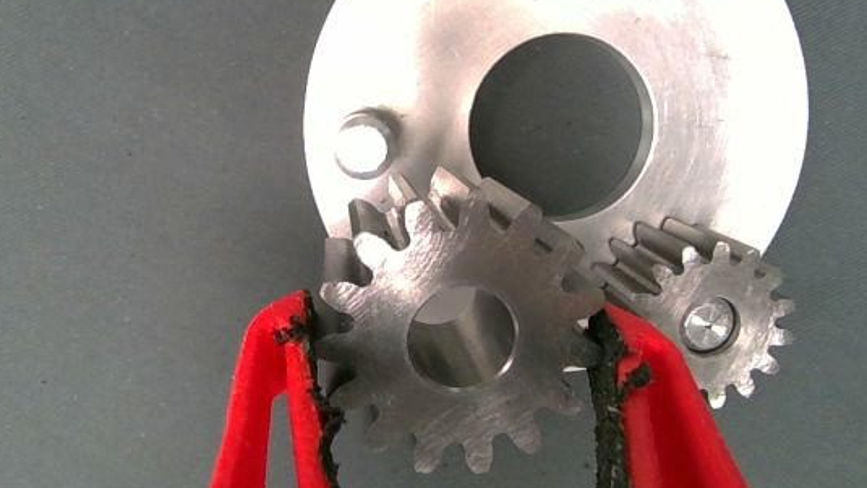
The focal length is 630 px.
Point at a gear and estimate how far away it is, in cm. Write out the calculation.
Pixel: (462, 378)
Endpoints: (456, 441), (465, 183)
Span in the image = sqrt((465 - 456)^2 + (441 - 183)^2) = 258 px
Real span: about 3.6 cm
Depth = focal length * real span / span in the image = 630 * 3.6 / 258 = 8.8 cm
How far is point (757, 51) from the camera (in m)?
0.165
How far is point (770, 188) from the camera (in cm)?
16.9
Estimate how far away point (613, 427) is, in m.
0.078
